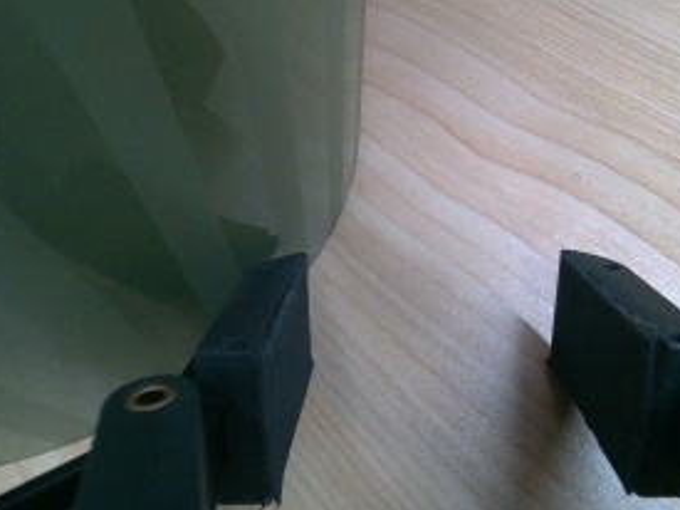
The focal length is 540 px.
Depth-wise, of the point at <176, 342> and the point at <495, 181>, the nearer is the point at <176, 342>.
Between the point at <243, 280> and the bin wall at <90, 144>, the nearer to the camera turns out to be the bin wall at <90, 144>.
By my estimate, the point at <406, 142> is 137 millimetres from the camera.
The depth of the point at <181, 508> is 48 millimetres.
